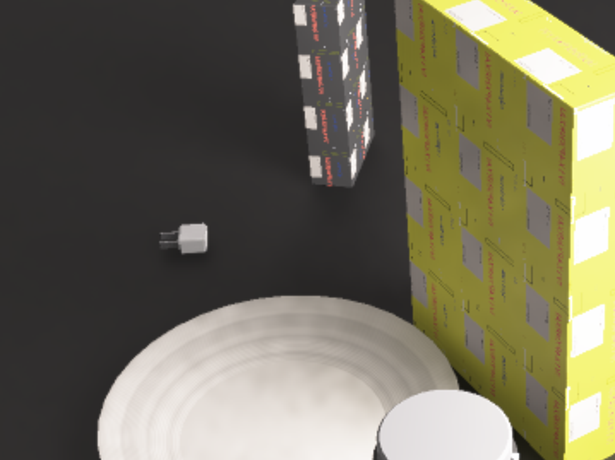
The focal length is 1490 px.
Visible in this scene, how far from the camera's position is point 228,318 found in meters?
1.165

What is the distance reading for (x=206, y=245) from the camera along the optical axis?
1.272 m

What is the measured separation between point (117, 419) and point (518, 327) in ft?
0.981

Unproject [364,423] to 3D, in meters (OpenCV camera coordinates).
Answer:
(0.041, 0.141, 1.081)

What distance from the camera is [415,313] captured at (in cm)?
115.5

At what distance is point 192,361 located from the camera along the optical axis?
1140mm

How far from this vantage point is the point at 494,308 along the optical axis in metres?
1.027

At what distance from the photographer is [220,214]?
4.310 feet

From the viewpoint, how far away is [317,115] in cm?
129.2

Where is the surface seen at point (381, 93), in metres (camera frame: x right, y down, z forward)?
(0.072, -0.133, 1.455)

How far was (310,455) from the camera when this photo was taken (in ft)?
3.477

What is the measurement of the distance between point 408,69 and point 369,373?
24.3 cm

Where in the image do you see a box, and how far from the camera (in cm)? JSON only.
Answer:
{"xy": [334, 70], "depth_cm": 126.0}
